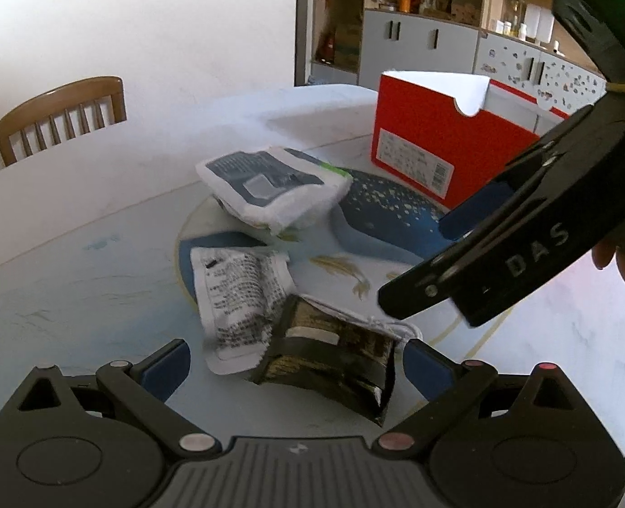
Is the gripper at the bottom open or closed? open
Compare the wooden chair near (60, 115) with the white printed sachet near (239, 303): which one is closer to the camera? The white printed sachet is nearer the lens.
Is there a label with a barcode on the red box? Yes, the red box has a white label with a barcode.
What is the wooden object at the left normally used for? sitting on
